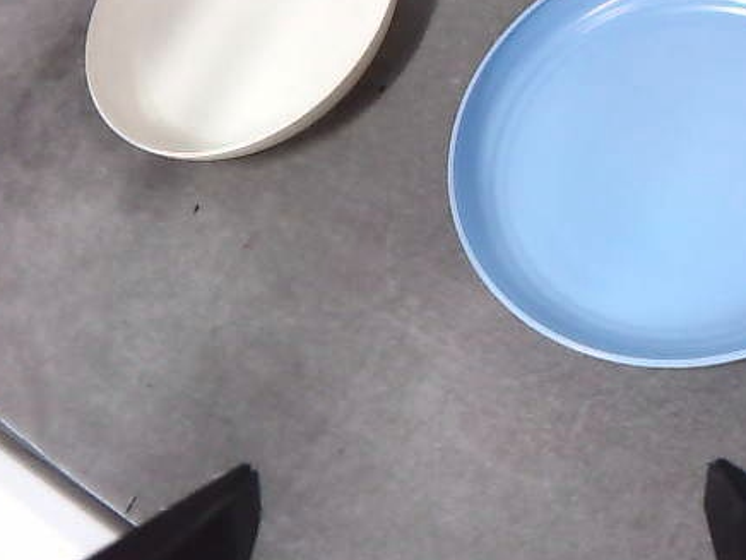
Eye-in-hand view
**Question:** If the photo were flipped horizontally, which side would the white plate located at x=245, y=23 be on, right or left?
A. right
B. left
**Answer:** A

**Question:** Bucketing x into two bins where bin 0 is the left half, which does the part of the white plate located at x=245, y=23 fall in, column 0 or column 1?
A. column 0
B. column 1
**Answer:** A

